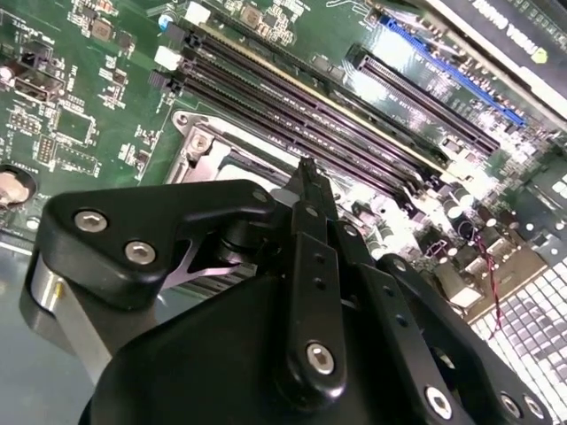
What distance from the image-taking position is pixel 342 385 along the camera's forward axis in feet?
0.20

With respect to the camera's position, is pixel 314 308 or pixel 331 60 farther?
pixel 331 60

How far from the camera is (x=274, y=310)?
81mm

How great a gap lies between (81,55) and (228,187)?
105 millimetres

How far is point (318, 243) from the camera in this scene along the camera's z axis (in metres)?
0.10

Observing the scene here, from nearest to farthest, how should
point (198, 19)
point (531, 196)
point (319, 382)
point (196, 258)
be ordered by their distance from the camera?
1. point (319, 382)
2. point (196, 258)
3. point (198, 19)
4. point (531, 196)

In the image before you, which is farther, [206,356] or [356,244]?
[356,244]

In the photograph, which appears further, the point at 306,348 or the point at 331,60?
the point at 331,60

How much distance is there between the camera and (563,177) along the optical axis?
0.629 ft

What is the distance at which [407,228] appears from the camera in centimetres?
22.4

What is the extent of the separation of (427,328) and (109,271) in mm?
87

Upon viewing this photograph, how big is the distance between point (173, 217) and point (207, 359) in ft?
0.12

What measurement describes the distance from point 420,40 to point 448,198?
0.345ft

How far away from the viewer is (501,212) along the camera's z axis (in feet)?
0.72

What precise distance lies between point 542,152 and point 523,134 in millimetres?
20

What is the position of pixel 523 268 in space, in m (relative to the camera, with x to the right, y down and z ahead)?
(0.146, 0.036, 0.210)

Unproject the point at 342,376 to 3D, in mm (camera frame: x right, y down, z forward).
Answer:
(11, 31, 64)

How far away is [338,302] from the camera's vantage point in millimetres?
82

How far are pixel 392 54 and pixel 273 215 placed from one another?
4.00 inches

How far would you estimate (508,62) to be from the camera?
98mm

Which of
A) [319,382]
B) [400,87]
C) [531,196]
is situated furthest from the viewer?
[531,196]

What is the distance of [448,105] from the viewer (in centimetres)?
17.7

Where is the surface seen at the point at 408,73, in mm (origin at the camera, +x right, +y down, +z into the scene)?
(60, -65, 167)
